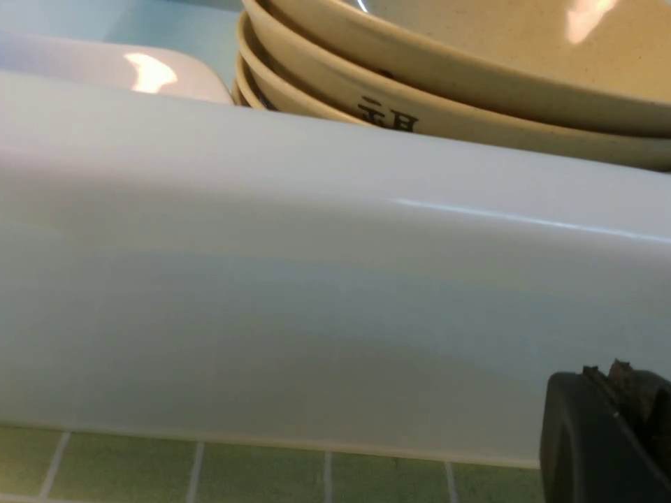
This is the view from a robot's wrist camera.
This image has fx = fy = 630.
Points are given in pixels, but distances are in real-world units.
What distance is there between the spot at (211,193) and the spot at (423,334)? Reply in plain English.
approx 7.1 centimeters
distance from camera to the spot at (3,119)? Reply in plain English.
The depth is 12.7 centimeters.
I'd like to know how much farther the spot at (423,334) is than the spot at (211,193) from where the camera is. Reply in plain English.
About 3.9 centimeters further away.
